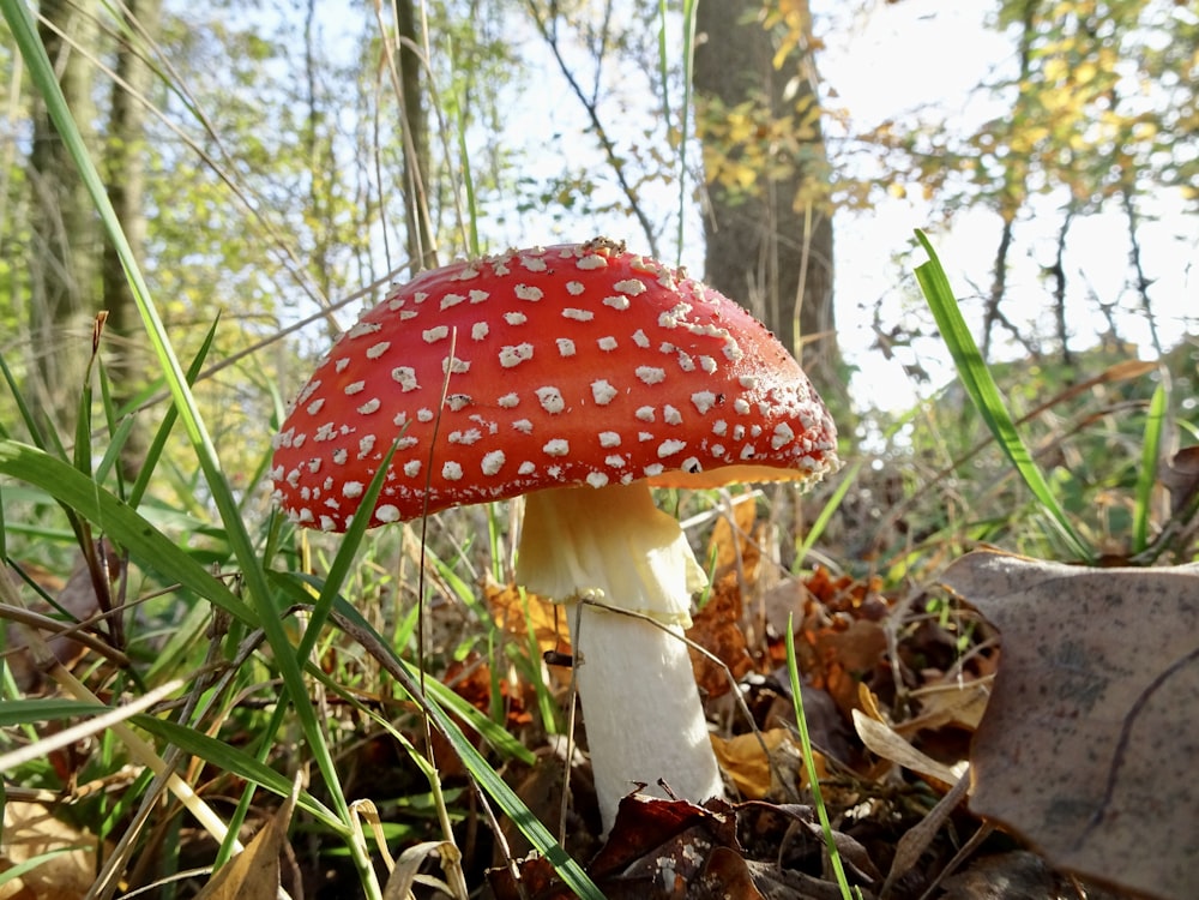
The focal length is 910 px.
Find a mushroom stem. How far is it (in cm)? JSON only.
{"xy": [620, 645], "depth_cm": 21.0}
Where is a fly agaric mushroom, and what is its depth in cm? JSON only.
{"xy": [578, 455], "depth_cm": 16.5}
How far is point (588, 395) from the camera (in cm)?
16.7
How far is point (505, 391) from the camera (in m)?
0.167
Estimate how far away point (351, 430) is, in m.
0.170
